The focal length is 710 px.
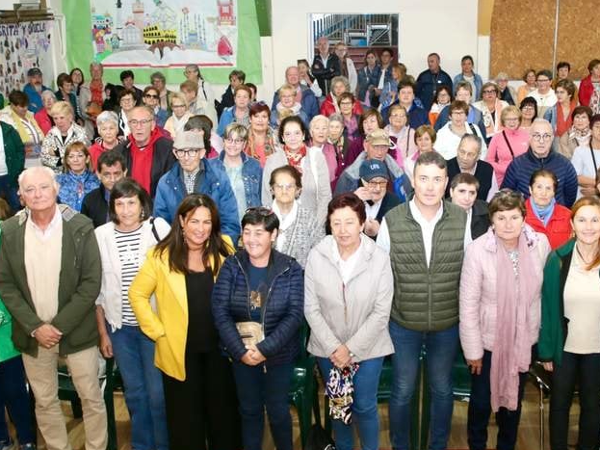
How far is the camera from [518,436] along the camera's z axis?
395 cm

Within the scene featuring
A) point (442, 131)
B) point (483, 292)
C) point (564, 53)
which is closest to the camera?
point (483, 292)

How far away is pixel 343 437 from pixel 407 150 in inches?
106

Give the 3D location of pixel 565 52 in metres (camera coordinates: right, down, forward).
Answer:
(4.09, -2.66, 10.56)

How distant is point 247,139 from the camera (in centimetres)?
517

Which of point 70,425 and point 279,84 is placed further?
point 279,84

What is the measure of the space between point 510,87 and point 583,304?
318 inches

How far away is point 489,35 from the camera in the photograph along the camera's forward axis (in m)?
10.5

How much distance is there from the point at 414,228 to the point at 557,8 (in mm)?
8471

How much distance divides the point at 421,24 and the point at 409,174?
19.6 ft

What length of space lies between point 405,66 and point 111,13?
438 cm

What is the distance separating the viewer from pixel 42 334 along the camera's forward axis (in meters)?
3.47

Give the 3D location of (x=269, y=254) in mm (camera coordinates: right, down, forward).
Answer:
(-137, 136, 3326)

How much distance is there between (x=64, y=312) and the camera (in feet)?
11.4

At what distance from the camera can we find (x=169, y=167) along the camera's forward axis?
503 cm

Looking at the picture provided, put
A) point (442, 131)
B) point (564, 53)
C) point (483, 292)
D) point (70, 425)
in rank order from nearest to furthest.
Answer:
point (483, 292) → point (70, 425) → point (442, 131) → point (564, 53)

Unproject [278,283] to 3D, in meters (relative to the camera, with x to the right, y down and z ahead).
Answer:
(-0.09, 0.27, 3.29)

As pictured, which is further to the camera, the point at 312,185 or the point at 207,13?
the point at 207,13

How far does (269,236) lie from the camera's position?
3233 mm

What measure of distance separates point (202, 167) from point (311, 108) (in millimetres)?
3325

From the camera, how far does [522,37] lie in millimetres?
10531

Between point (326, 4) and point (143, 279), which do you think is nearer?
point (143, 279)

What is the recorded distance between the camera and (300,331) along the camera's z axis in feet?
12.6
